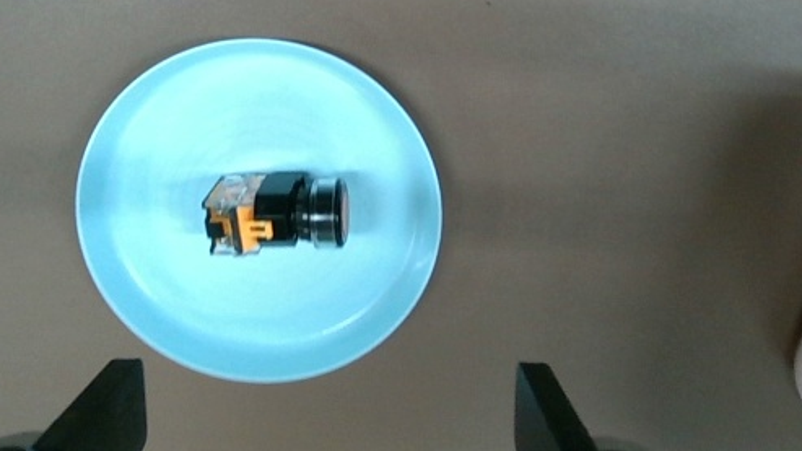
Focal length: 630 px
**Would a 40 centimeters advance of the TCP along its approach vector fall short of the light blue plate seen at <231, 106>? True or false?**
false

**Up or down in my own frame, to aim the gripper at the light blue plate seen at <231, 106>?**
up

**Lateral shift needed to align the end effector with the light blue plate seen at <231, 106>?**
left 2.3 inches

